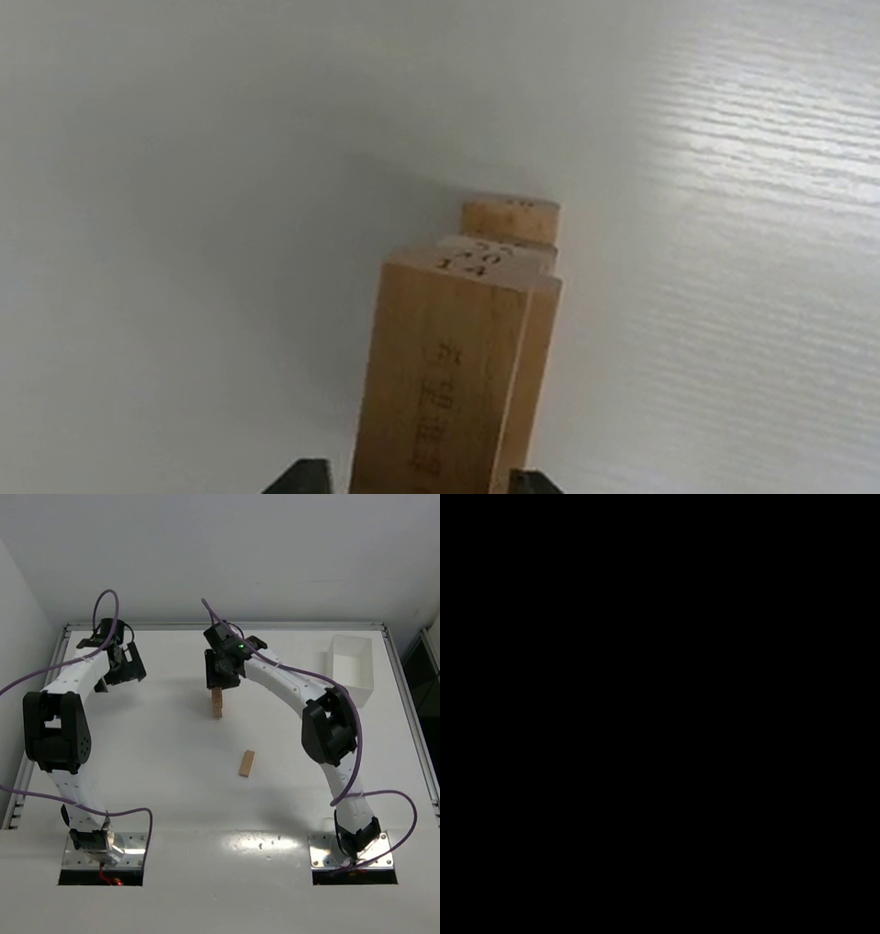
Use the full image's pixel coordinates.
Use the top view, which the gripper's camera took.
From the jaws, how far left or right is the light-tan rectangular wood block seen at <435, 455>?
0.4cm right.
